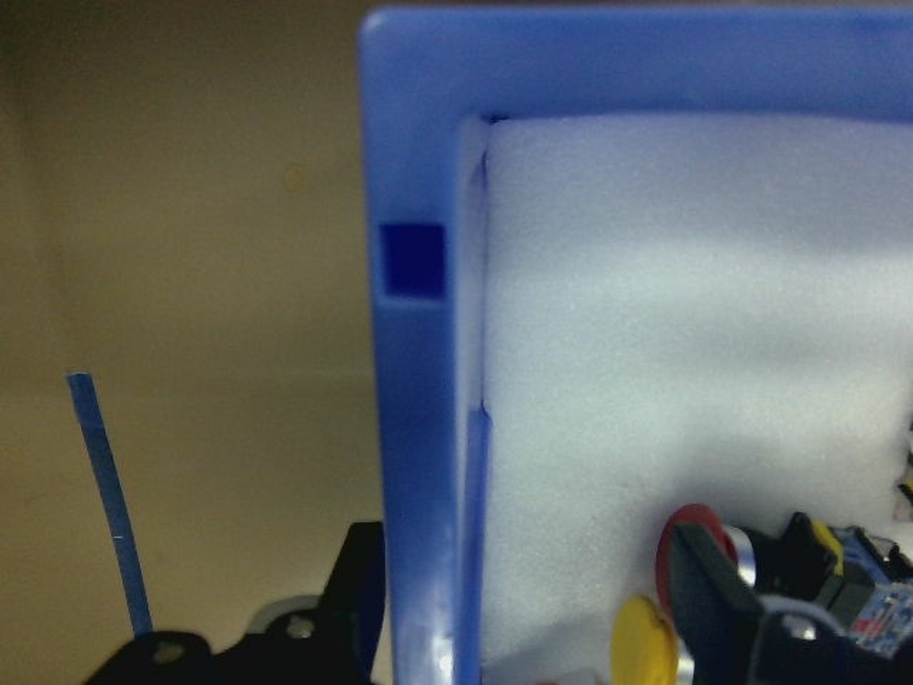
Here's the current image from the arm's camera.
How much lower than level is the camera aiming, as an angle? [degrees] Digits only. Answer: 70
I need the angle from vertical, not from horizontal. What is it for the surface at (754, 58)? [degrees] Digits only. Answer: 85
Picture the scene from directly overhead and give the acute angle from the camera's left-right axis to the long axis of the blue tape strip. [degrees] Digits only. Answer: 88
